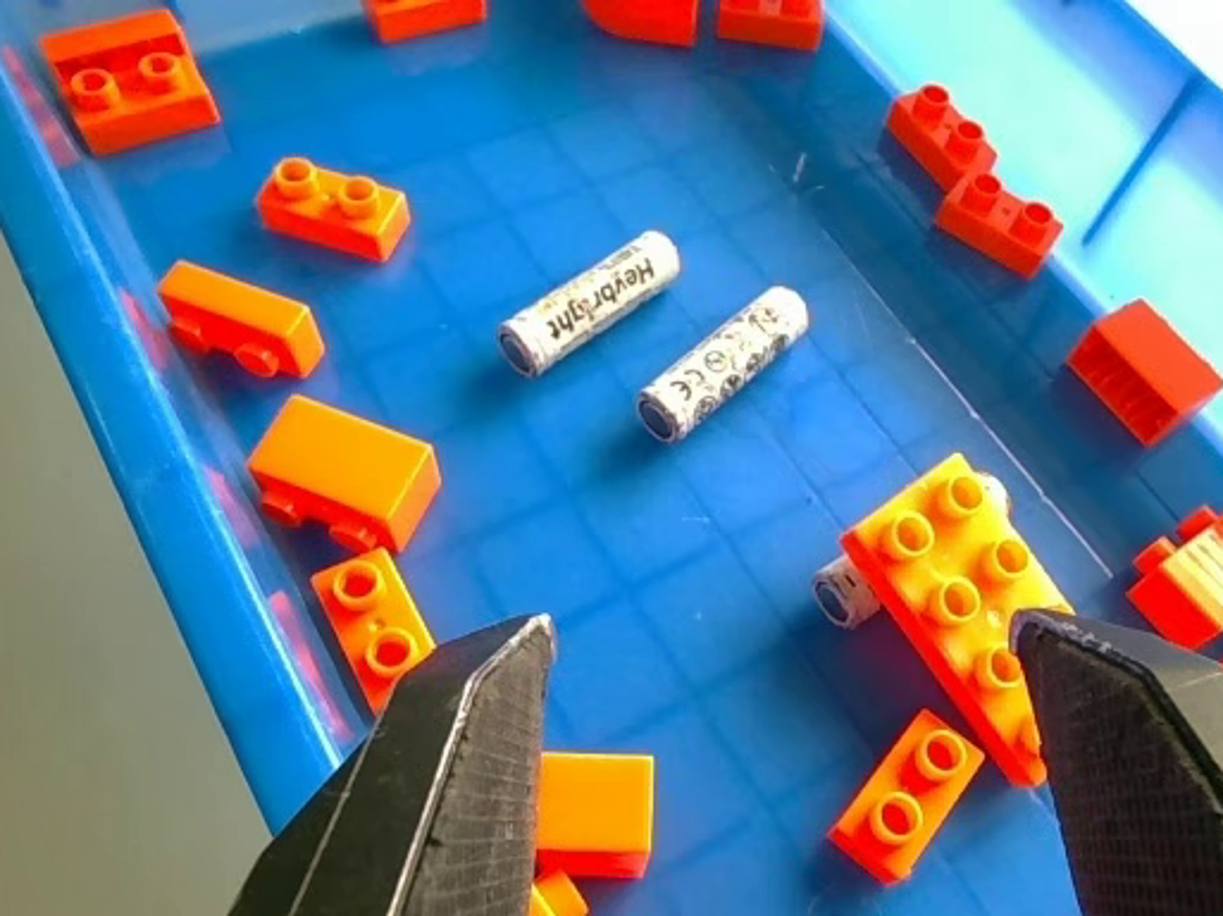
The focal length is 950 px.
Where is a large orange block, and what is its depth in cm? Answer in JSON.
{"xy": [940, 554], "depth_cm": 18.5}
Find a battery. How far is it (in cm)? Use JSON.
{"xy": [637, 273], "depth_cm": 22.2}
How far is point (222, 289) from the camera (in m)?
0.199
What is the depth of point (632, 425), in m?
0.215
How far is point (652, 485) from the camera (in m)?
0.209
